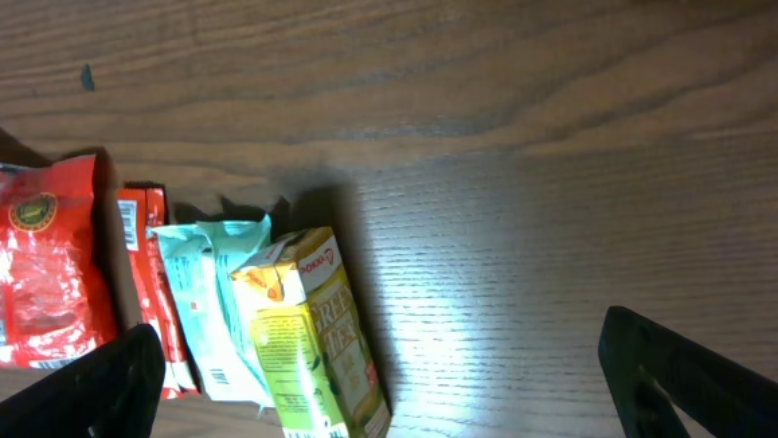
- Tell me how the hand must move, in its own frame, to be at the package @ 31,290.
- 221 mm to the left, 103 mm down, 156 mm forward
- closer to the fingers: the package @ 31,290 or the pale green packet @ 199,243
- the pale green packet
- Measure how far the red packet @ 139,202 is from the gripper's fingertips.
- 240 mm
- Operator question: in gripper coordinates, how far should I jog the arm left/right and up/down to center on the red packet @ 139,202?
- 150 mm to the left, 50 mm down
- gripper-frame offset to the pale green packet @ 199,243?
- 101 mm to the left, 62 mm down, 149 mm forward
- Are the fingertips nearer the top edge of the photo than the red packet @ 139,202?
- no
